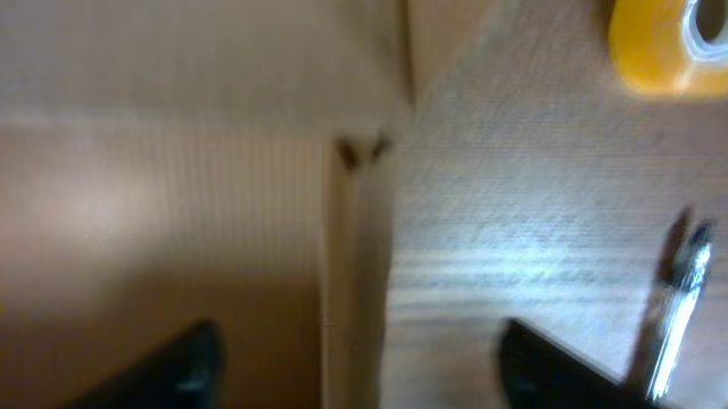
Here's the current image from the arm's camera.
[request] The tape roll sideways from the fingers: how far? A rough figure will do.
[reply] Maybe 10 cm to the right.
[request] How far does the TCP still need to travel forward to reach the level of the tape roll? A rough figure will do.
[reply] That'd be 6 cm.
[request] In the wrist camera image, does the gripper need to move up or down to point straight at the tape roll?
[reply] Move the hand up.
